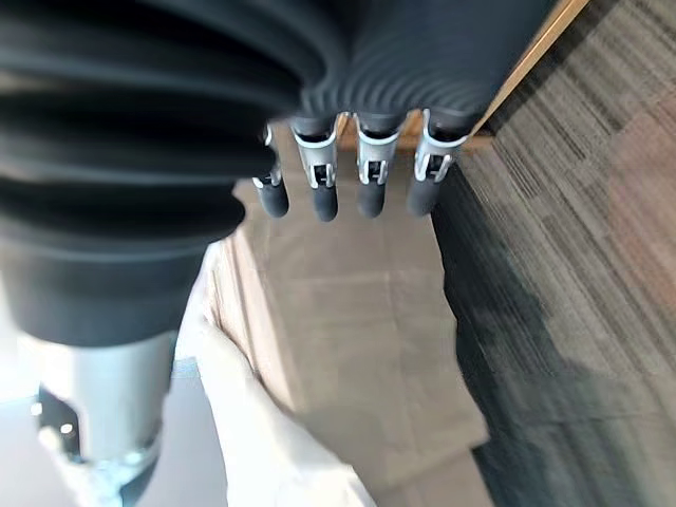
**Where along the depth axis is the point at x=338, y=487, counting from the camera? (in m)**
0.442 m.

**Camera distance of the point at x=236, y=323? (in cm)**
71.0 cm.

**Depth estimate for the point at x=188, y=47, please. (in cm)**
4.9 cm.

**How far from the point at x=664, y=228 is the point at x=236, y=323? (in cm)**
76.7 cm.

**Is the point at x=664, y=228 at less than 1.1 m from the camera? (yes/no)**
Yes.

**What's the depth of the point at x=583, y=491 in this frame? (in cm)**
65.1 cm.

